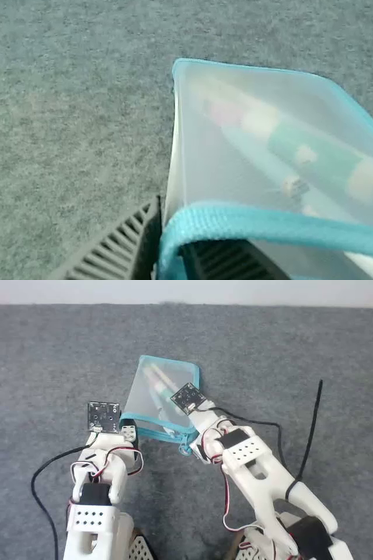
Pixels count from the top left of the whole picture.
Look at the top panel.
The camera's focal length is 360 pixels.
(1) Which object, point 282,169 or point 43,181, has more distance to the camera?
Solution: Farther: point 43,181
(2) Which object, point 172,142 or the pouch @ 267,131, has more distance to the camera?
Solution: Farther: point 172,142
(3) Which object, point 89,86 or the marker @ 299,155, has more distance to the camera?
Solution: Farther: point 89,86
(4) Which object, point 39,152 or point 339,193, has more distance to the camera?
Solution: Farther: point 39,152
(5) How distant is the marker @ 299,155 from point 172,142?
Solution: About 10 cm, straight-line.
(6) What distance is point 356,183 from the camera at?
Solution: Roughly 21 cm.
